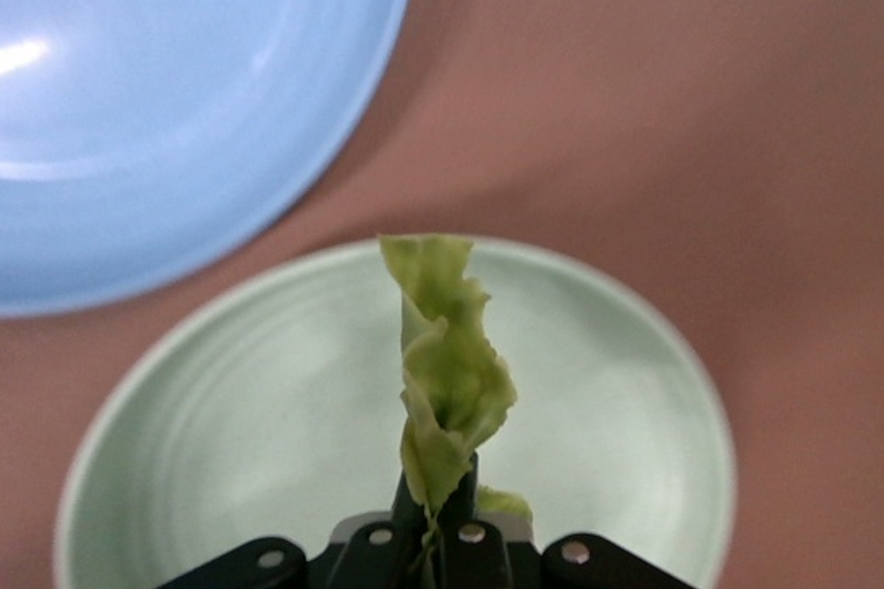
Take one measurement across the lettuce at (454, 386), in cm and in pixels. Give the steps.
True size ≈ 5.4 cm
Edge pixels: (440, 234), (463, 474)
Size in pixels = sqrt((463 - 440)^2 + (474 - 234)^2) = 241 px
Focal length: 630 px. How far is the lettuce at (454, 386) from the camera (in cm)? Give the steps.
Depth = focal length * true size / size in pixels = 630 * 5.4 / 241 = 14.1 cm
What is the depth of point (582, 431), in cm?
20.1
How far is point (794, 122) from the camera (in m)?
0.199
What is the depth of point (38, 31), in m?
0.149
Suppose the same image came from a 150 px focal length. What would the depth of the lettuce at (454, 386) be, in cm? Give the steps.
Depth = focal length * true size / size in pixels = 150 * 5.4 / 241 = 3.4 cm
